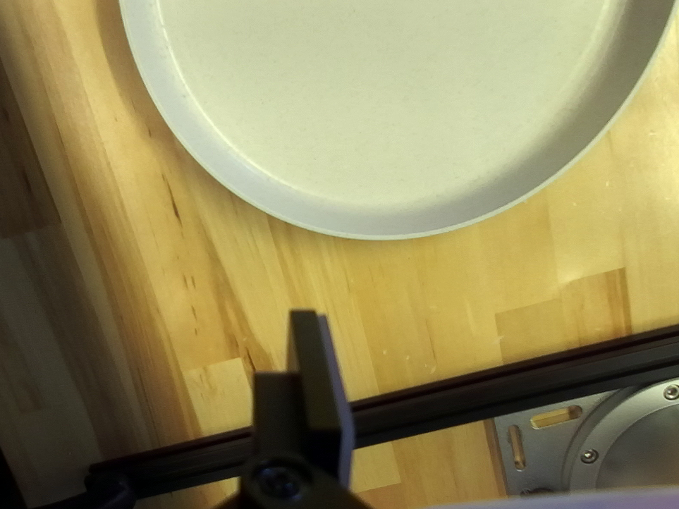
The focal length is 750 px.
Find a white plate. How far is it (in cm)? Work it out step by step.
Location: (387, 81)
Edge pixels: (149, 91), (632, 91)
Span in the image = 632 − 149 = 483 px
Actual span ≈ 22.5 cm
Depth = focal length × actual span / span in the image = 750 × 22.5 / 483 = 34.9 cm
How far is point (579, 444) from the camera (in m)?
0.428
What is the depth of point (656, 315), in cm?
40.3
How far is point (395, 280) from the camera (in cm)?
40.1
